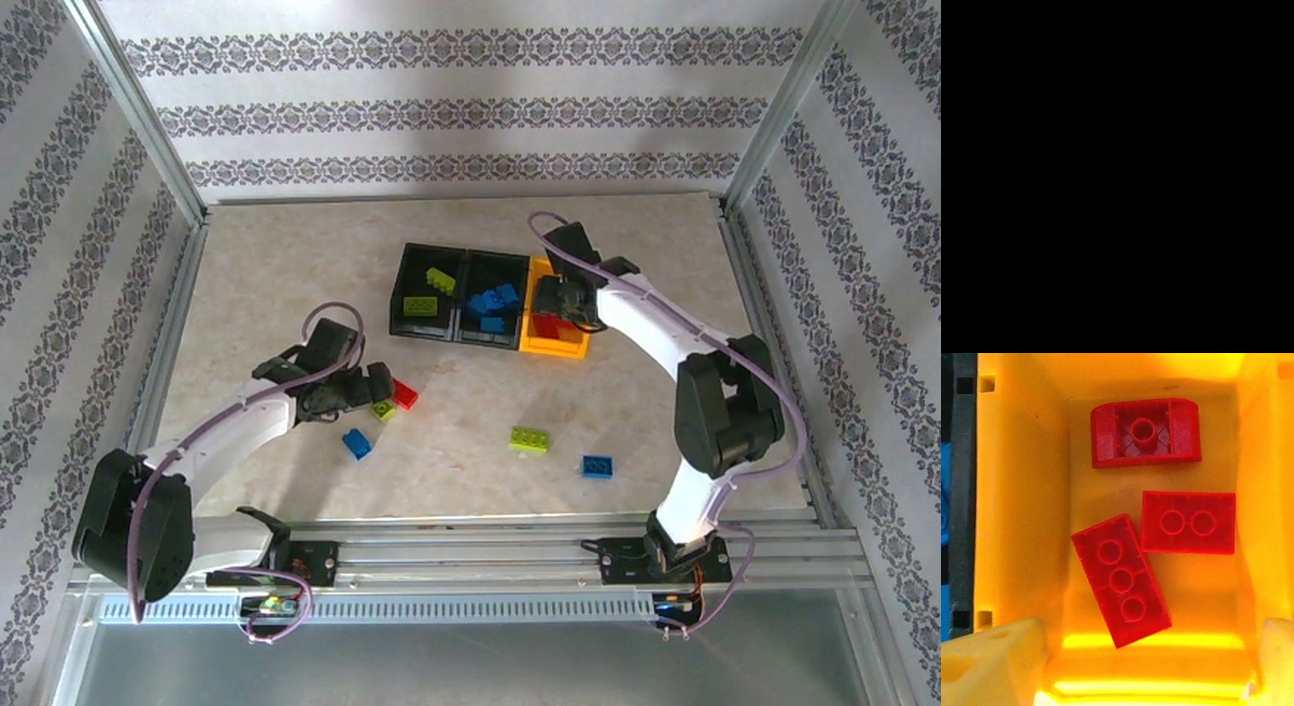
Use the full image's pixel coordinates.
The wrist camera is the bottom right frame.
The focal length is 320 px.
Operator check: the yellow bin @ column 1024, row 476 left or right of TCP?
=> left
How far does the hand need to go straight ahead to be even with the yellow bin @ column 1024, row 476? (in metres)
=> about 0.062 m
